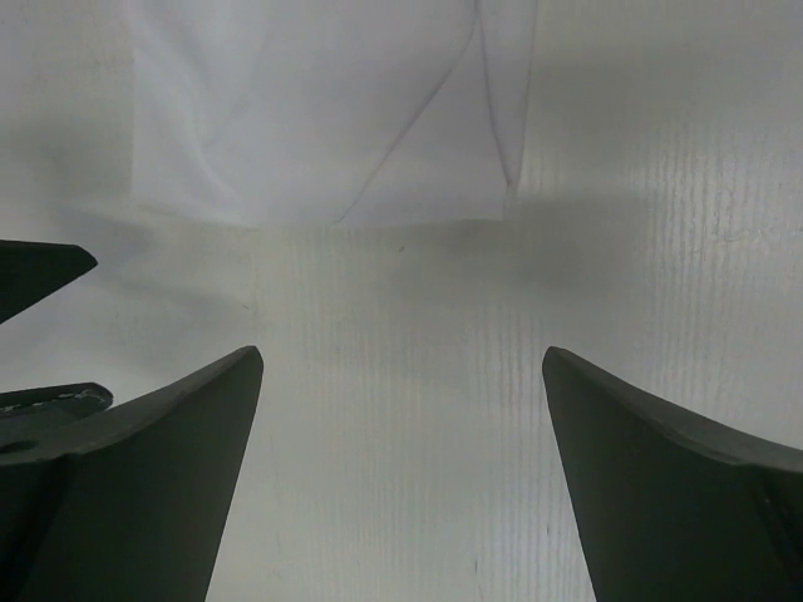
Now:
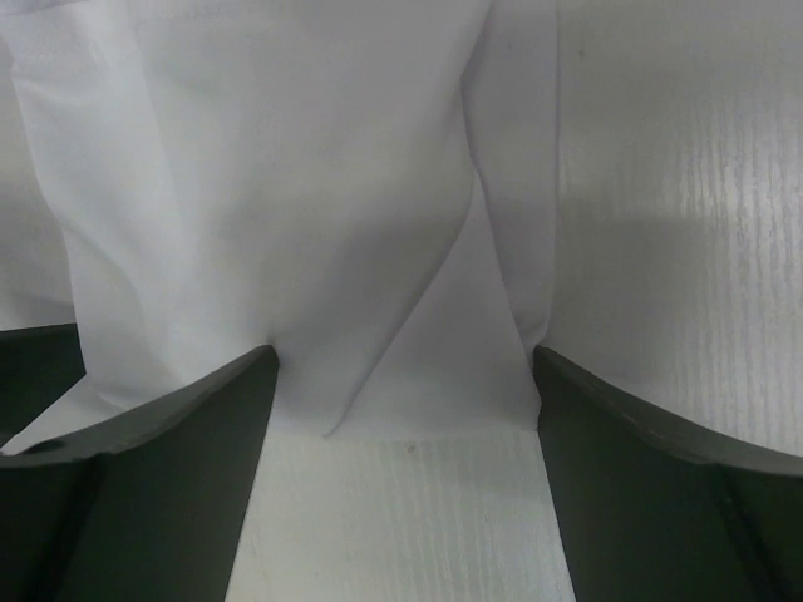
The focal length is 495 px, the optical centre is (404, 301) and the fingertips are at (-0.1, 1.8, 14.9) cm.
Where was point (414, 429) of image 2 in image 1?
[411, 214]
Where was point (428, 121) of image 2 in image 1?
out of view
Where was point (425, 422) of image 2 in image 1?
[422, 208]
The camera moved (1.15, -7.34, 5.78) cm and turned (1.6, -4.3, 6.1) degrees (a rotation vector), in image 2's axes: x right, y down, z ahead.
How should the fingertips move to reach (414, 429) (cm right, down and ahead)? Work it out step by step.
In image 1: (411, 214)
Lens distortion: small
Corrected for the turn = (411, 214) rotated by (-1.6, 4.3, -6.1) degrees = (440, 226)
Disparity in y = 226 − 429 = -203 px
Pixels from centre = 226 − 301 = -75 px
Depth = (focal length × move down − pixels from centre × move ahead) / disparity = (495 × (-7.34) − (-75) × 5.78) / (-203) = (-3633.3 − (-433.5)) / (-203) = -3199.8 / (-203) = 15.8 cm
Right of the camera = (x − centre x) × depth / focal length = (414 − 404) × 15.8 / 495 = 0.3 cm
Down from the camera = (y − centre y) × depth / focal length = (429 − 301) × 15.8 / 495 = 4.1 cm
Offset = (right, down, depth) − fingertips = (0.3, 4.1, 15.8) − (-0.1, 1.8, 14.9) = (0.4, 2.3, 0.9) cm
Between the fingers? no
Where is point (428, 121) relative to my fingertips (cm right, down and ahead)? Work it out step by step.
In image 1: out of view, so can't triangulate
Depth ≈ 14.1 cm
Right of the camera = (x − centre x) × depth / focal length = (428 − 404) × 14.1 / 495 = 0.7 cm
Down from the camera = (y − centre y) × depth / focal length = (121 − 301) × 14.1 / 495 = -5.1 cm
Offset = (right, down, depth) − fingertips = (0.7, -5.1, 14.1) − (-0.1, 1.8, 14.9) = (0.8, -6.9, -0.8) cm
Between the fingers? no
